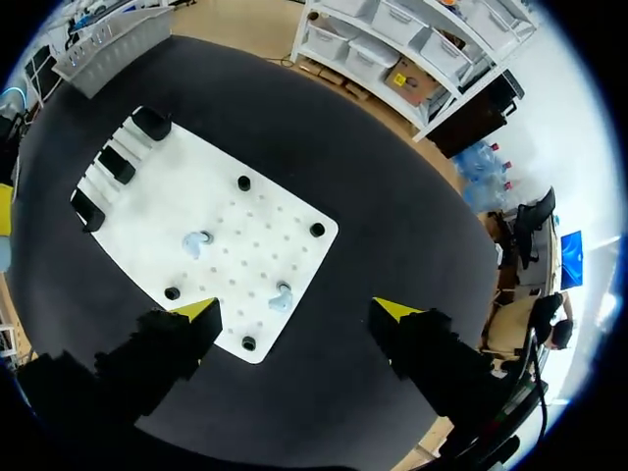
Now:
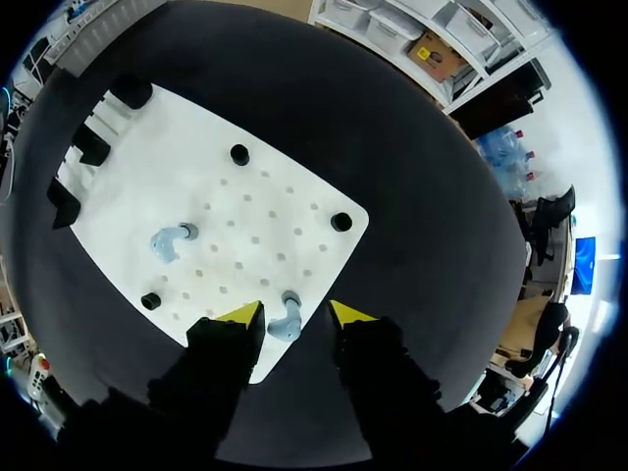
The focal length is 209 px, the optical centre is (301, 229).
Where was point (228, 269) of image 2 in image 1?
[236, 266]
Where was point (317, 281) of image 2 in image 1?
[302, 273]
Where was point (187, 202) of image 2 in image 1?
[205, 216]
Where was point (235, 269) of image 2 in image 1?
[242, 266]
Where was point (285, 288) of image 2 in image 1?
[278, 279]
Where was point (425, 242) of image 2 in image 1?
[386, 245]
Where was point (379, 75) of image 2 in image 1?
[347, 115]
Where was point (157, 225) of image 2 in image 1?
[180, 232]
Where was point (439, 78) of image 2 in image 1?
[415, 103]
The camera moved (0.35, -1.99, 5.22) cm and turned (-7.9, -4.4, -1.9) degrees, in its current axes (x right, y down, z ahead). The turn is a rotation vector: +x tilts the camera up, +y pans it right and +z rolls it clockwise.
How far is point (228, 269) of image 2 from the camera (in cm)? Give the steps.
In image 1: (236, 266)
Lens distortion: small
Corrected for the turn = (236, 266) rotated by (7.9, 4.4, 1.9) degrees = (253, 235)
Shift in y = 235 - 269 = -34 px
Pixels from centre = 235 - 229 = 6 px
Depth = (focal length × move down - pixels from centre × move ahead) / shift = (209 × (-1.99) - 6 × 5.22) / (-34) = (-415.91 - 31.32) / (-34) = -447.23 / (-34) = 13.2 cm
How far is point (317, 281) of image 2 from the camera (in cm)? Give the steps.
In image 1: (302, 273)
Lens distortion: small
Corrected for the turn = (302, 273) rotated by (7.9, 4.4, 1.9) degrees = (317, 244)
Shift in y = 244 - 281 = -37 px
Pixels from centre = 244 - 229 = 15 px
Depth = (focal length × move down - pixels from centre × move ahead) / shift = (209 × (-1.99) - 15 × 5.22) / (-37) = (-415.91 - 78.3) / (-37) = -494.21 / (-37) = 13.4 cm
